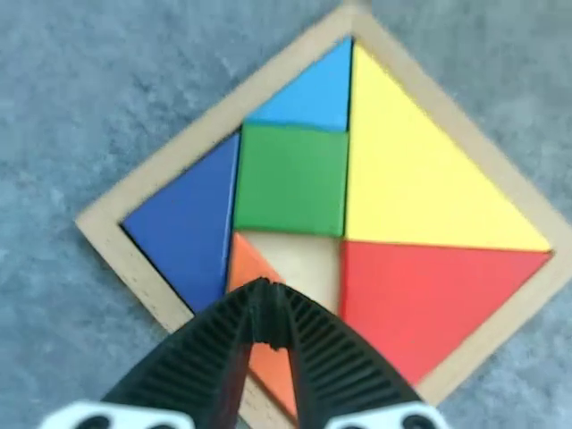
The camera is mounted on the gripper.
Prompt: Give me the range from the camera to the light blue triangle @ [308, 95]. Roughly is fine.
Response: 13 centimetres.

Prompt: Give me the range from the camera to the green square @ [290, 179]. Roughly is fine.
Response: 13 centimetres.

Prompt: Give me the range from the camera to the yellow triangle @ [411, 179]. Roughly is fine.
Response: 13 centimetres.

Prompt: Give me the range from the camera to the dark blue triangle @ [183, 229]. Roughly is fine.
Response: 13 centimetres.

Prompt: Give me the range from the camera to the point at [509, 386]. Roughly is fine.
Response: 14 centimetres.

